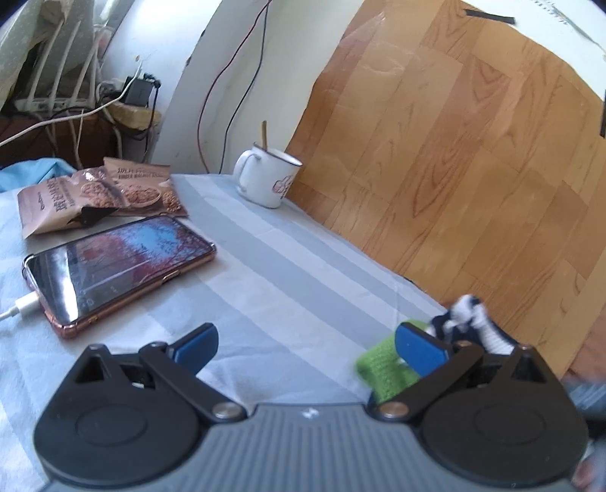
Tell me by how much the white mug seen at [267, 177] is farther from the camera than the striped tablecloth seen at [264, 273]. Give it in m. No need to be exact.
0.14
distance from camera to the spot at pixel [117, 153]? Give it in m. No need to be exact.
0.38
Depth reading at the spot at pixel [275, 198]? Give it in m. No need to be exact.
0.42
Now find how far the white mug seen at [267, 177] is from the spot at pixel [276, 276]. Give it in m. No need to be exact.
0.19
